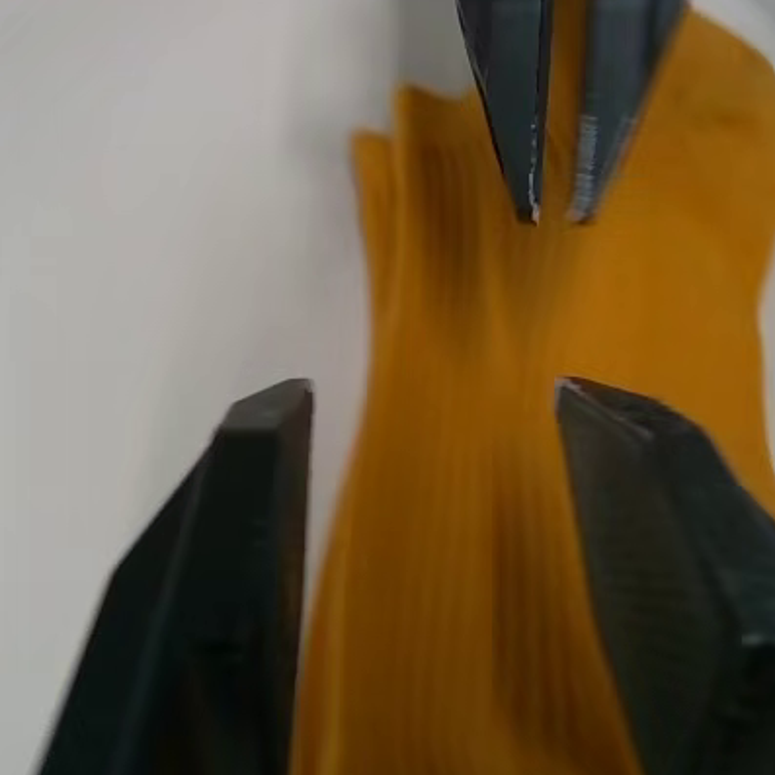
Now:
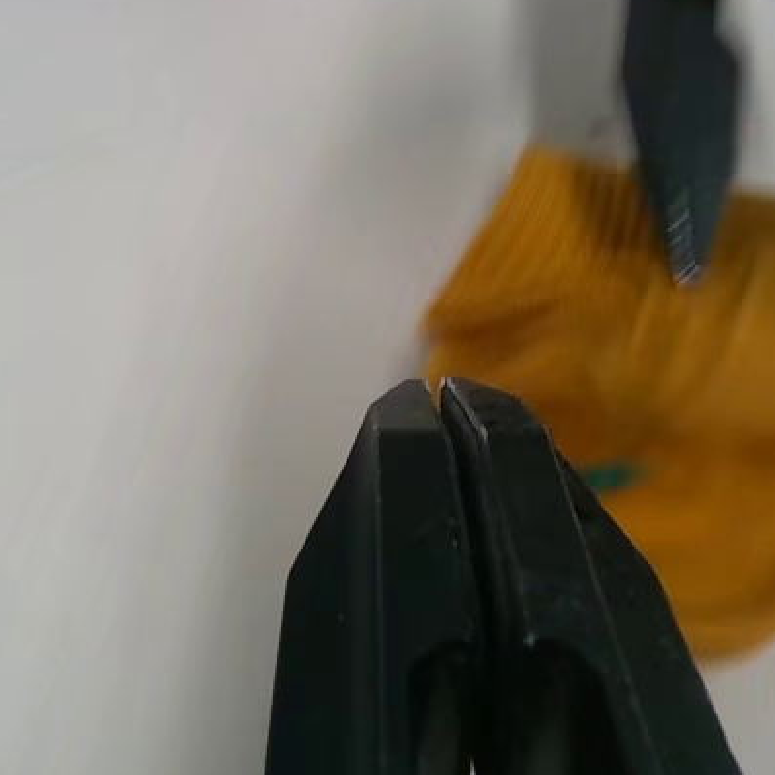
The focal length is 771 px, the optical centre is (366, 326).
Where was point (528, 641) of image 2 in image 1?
on the gripper
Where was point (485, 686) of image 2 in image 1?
on the gripper
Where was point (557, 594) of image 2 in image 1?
on the gripper
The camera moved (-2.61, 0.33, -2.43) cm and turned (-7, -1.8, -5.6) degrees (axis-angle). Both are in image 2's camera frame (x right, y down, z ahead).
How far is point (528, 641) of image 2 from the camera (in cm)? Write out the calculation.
In image 1: it moves with the camera, so can't triangulate
Depth by eye ≈ 5.7 cm
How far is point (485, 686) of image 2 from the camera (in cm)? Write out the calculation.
In image 1: it moves with the camera, so can't triangulate
Depth by eye ≈ 5.9 cm
